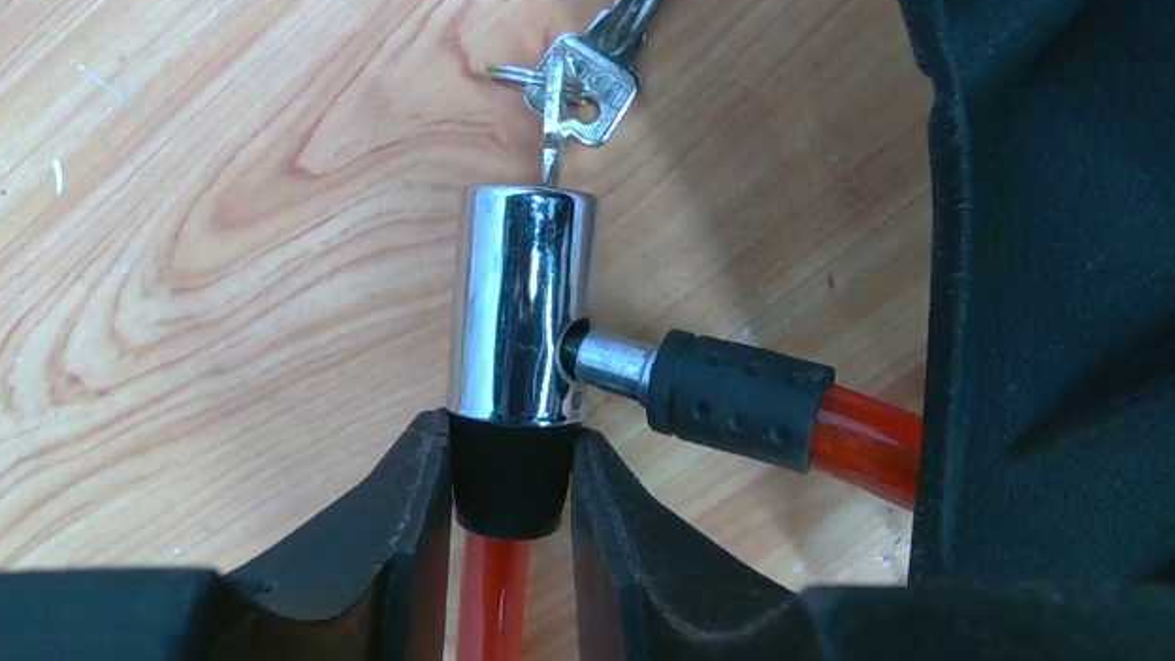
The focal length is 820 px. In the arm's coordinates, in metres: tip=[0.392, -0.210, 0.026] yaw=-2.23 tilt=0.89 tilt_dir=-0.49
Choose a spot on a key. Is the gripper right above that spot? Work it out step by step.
Key: at (597, 51)
Spot straight below the gripper: (517, 442)
Gap right in the image ≈ 0.013 m
Gap up in the image ≈ 0.072 m
Image right, in the arm's axes = (cos(yaw), sin(yaw)) = (cos(-2.23), sin(-2.23)) = (-0.612, -0.790)
Image up, in the arm's axes = (-sin(yaw), cos(yaw)) = (0.790, -0.612)
Move = gap right * image right + gap up * image up = 0.013 * (-0.612, -0.790) + 0.072 * (0.790, -0.612) = (0.049, -0.054) m
Goal = tip + move = (0.392, -0.210) + (0.049, -0.054) = (0.441, -0.264) m
Length of the move = sqrt(0.049^2 + (-0.054)^2) = 0.073 m
Lined up (within 0.02 m)? 0.073 >= 0.02, so no
